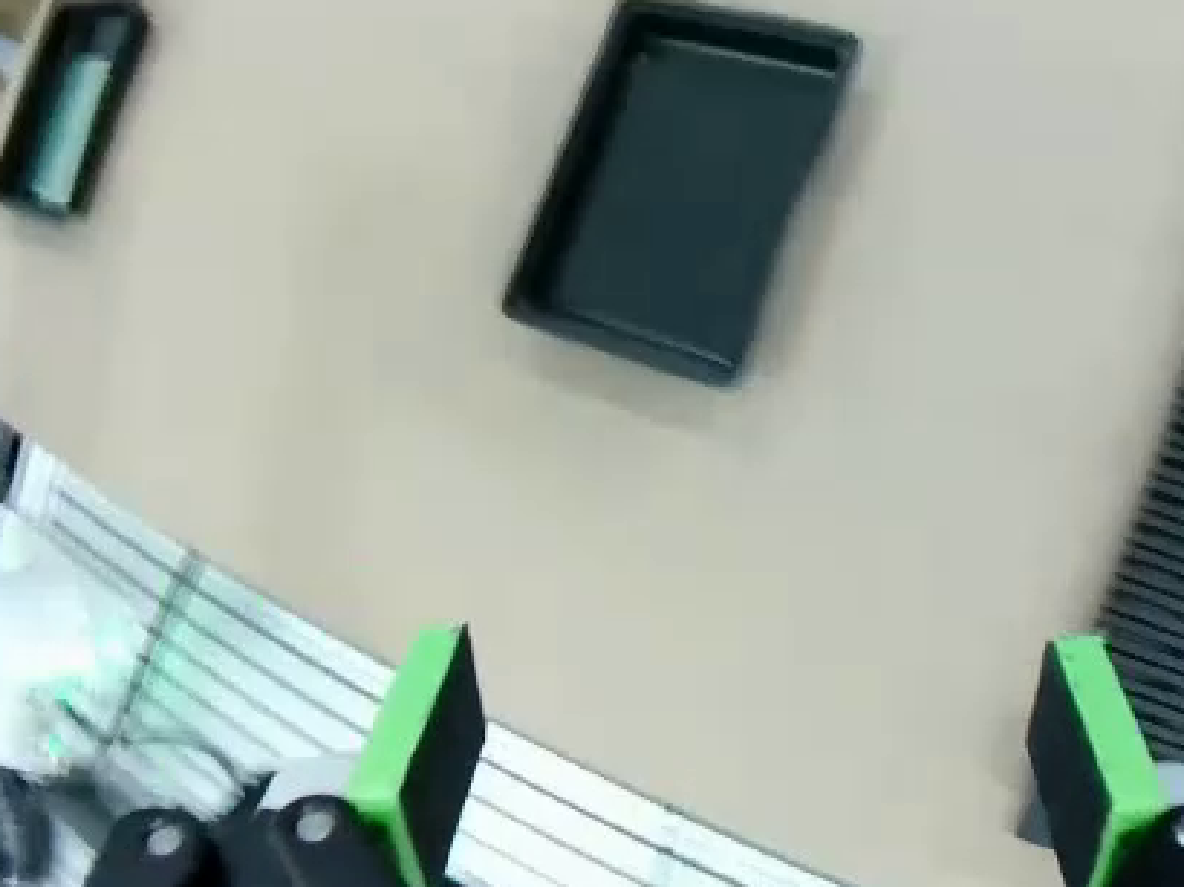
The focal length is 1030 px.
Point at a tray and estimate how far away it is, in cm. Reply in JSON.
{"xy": [706, 108], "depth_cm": 54.2}
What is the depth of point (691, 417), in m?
0.523
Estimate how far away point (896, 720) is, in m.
0.474
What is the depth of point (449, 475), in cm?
55.6
